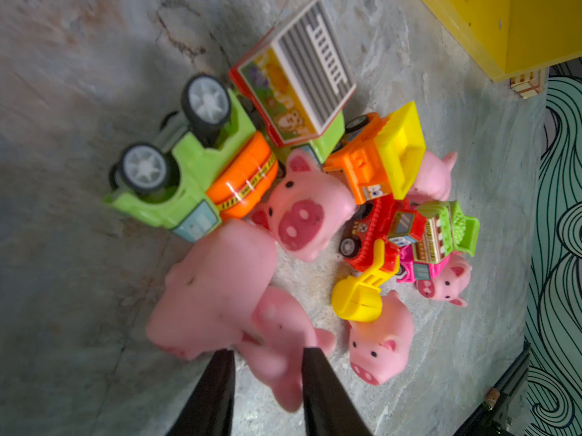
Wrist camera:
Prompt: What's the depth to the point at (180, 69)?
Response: 3.4 inches

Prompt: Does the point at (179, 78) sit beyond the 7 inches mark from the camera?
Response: no

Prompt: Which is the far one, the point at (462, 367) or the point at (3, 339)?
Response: the point at (462, 367)

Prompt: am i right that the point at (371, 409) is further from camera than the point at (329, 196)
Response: yes

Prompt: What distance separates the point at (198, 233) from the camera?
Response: 2.7 inches

